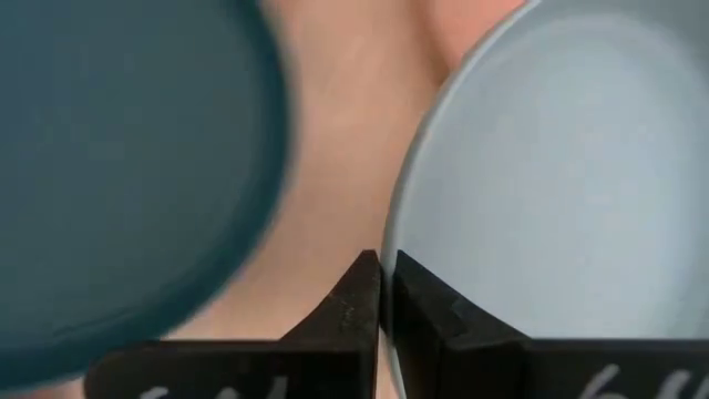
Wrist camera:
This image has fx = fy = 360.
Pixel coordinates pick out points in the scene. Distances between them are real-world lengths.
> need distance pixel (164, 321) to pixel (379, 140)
approx. 5.2 inches
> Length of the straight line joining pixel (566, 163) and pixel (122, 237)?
approx. 7.0 inches
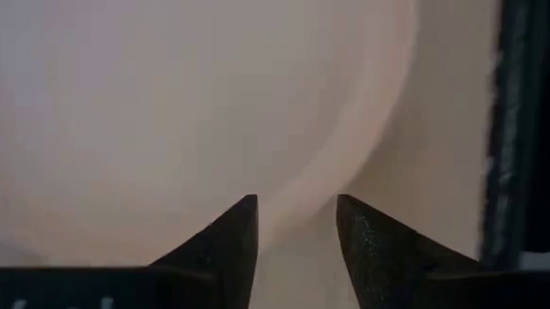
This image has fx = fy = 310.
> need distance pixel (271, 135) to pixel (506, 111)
approx. 4.2 inches
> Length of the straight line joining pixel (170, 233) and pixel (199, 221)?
approx. 0.6 inches
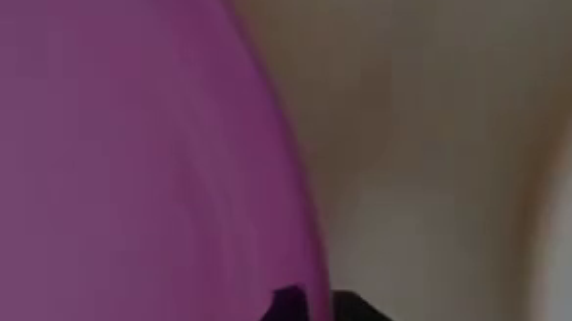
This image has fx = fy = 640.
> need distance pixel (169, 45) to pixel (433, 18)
approx. 2.2 inches
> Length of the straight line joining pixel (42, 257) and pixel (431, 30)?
approx. 4.0 inches
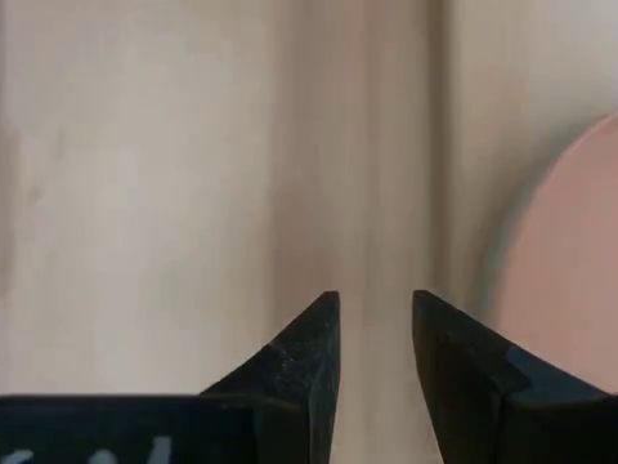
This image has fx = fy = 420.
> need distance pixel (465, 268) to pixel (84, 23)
approx. 7.8 inches
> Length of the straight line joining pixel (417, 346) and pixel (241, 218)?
approx. 4.9 inches
